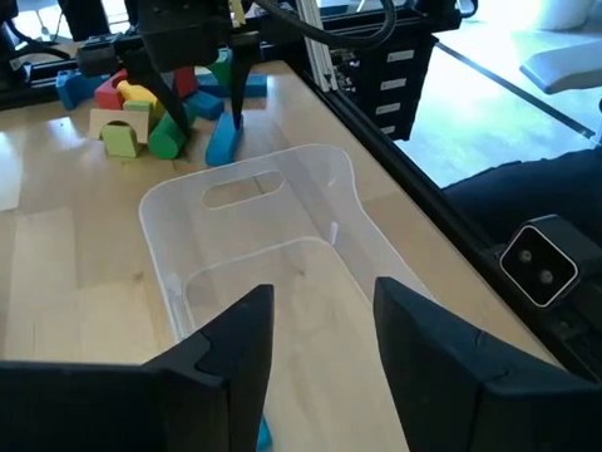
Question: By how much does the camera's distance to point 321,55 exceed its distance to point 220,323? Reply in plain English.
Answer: It's 0.422 m deeper.

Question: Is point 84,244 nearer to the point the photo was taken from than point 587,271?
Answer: no

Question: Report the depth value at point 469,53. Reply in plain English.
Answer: I'd say 2.345 m.

